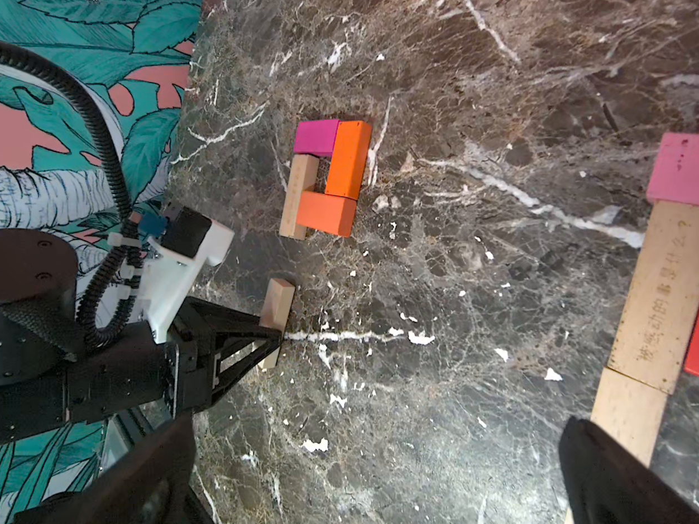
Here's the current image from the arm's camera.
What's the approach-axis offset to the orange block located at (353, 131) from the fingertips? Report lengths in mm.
251 mm ahead.
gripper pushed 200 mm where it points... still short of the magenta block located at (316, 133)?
yes
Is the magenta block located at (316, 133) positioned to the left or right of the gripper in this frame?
Left.
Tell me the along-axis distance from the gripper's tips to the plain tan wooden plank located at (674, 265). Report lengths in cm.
About 7.6 cm along the axis.
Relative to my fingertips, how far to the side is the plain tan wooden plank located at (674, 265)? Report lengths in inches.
About 5.1 in right.
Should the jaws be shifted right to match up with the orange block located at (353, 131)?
no
